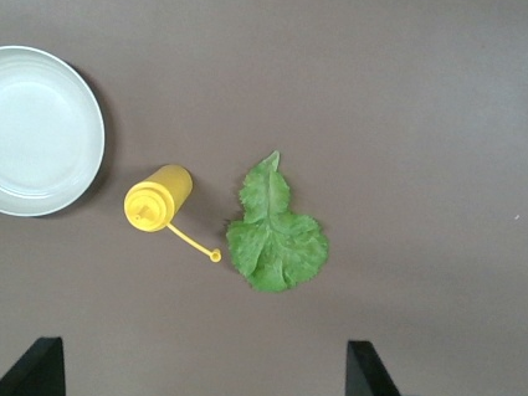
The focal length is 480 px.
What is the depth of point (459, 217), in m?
0.581
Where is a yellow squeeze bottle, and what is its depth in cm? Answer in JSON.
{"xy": [158, 198], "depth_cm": 43.5}
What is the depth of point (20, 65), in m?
0.555
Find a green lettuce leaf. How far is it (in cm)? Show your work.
Location: (275, 231)
Opposite edges: (242, 185), (298, 283)
Apparent size = sqrt((298 - 242)^2 + (283 - 185)^2) = 113 px
Real size ≈ 14.1 cm
Depth = focal length * real size / apparent size = 480 * 14.1 / 113 = 59.9 cm
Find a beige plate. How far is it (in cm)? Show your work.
Location: (21, 132)
Opposite edges: (20, 46), (20, 216)
Apparent size = 216 - 46 = 170 px
Real size ≈ 19.8 cm
Depth = focal length * real size / apparent size = 480 * 19.8 / 170 = 55.9 cm
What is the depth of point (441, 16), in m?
0.543
